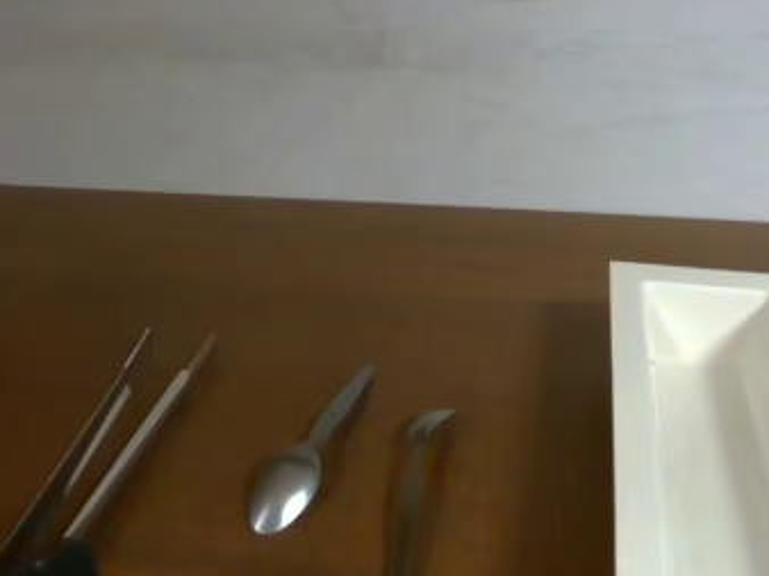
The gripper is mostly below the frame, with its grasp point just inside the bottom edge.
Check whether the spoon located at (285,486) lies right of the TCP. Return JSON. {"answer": false}
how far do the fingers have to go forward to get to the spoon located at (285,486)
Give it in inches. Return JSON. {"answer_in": 7.7}
